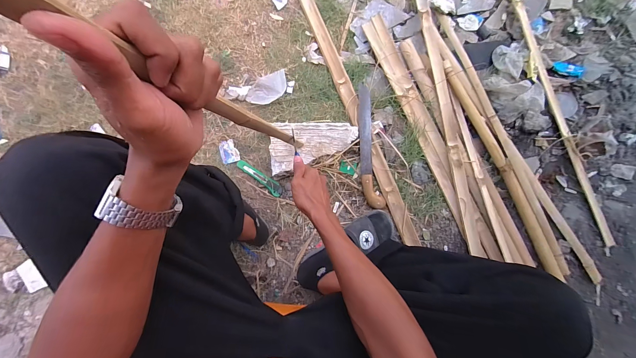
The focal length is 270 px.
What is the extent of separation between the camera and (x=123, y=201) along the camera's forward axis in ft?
0.651

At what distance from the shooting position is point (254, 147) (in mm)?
725

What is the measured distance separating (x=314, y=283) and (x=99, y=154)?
1.506ft

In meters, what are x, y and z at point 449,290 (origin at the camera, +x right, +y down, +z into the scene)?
(0.176, 0.150, 0.360)

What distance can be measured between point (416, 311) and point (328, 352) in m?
0.133

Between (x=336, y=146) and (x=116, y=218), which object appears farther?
(x=336, y=146)

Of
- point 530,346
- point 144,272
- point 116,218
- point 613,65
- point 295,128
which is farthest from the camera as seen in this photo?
point 613,65

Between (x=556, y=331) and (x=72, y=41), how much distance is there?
474mm

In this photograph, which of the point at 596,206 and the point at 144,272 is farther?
the point at 596,206

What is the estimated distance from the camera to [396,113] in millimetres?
732

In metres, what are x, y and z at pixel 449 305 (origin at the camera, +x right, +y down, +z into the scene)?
(0.173, 0.165, 0.351)

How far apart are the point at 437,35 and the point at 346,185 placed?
482 mm

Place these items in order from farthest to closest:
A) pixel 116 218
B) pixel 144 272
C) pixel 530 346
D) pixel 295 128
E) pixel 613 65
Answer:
pixel 613 65 > pixel 295 128 > pixel 530 346 > pixel 144 272 > pixel 116 218

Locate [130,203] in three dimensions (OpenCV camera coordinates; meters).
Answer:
(-0.139, 0.018, 0.199)

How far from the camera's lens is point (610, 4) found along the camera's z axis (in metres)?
0.785

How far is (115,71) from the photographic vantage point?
0.411 ft

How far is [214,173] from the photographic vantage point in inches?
19.55

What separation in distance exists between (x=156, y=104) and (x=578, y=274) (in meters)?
0.947

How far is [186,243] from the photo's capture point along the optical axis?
306 millimetres

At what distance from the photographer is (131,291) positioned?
0.747ft

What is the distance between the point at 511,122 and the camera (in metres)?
0.735

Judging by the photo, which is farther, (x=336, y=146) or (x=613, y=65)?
(x=613, y=65)

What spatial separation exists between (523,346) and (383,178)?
44.6cm
